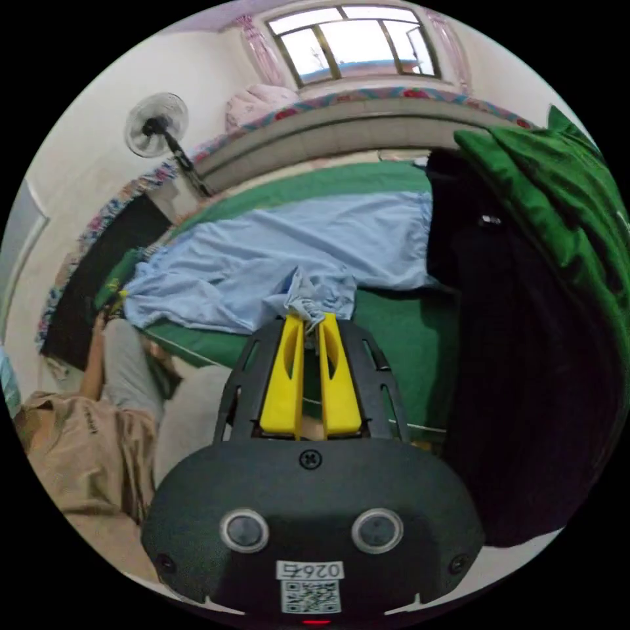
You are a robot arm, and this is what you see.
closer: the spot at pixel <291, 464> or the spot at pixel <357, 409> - The spot at pixel <291, 464>
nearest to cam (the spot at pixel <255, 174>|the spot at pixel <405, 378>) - The spot at pixel <405, 378>
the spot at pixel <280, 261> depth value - 401 mm
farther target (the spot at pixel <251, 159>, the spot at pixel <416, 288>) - The spot at pixel <251, 159>
